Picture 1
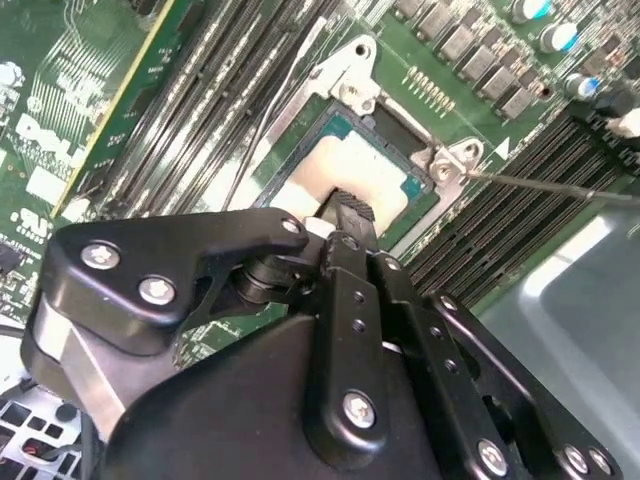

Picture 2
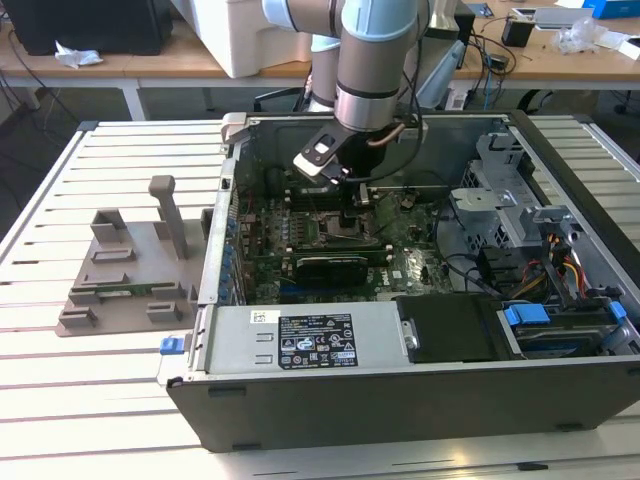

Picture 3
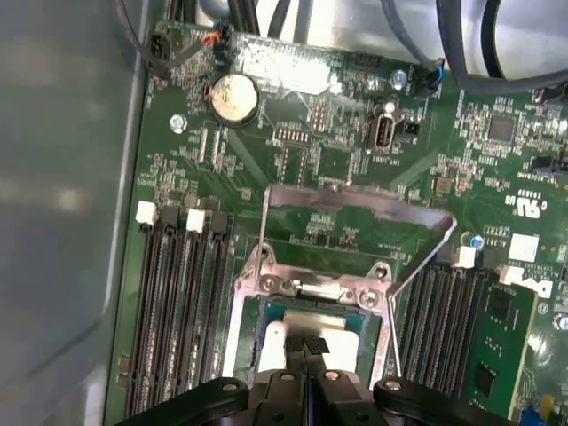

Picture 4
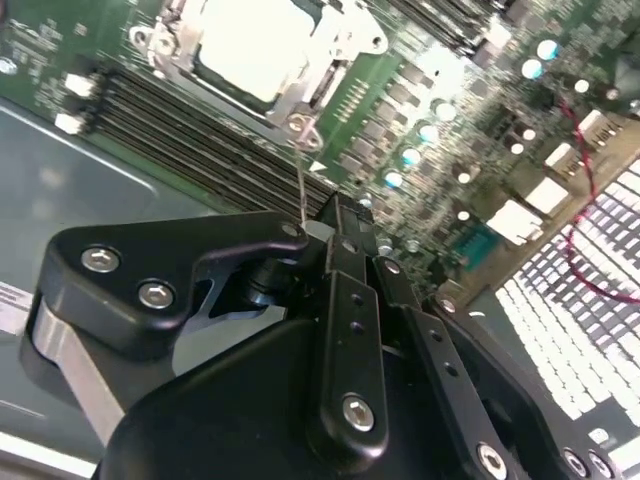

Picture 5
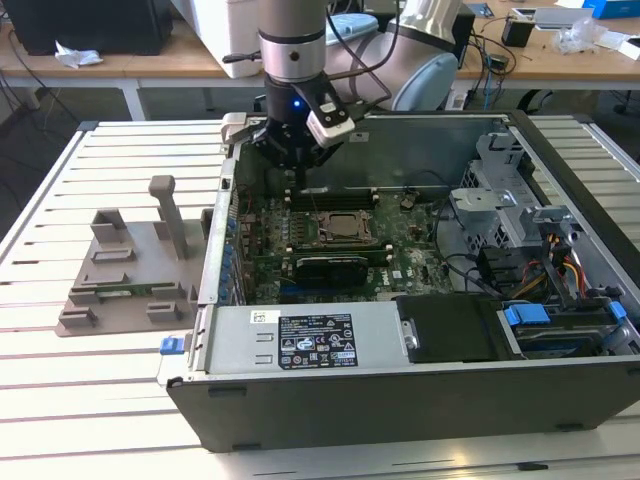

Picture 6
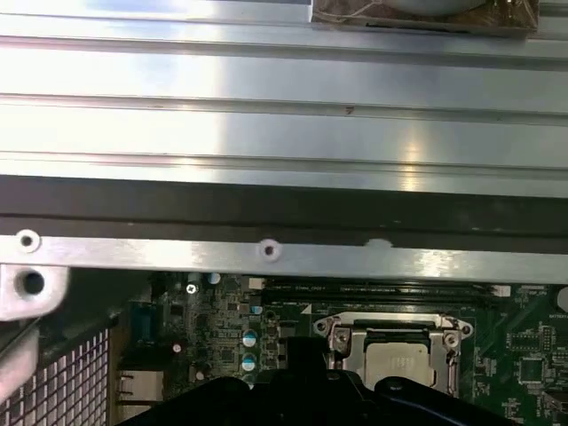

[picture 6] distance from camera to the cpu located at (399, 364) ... 220 mm.
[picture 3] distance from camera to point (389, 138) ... 150 mm.
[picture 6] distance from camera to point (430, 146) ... 252 mm.
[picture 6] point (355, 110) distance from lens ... 251 mm.
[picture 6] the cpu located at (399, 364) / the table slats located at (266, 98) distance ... 195 mm.
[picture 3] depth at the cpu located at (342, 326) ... 159 mm.
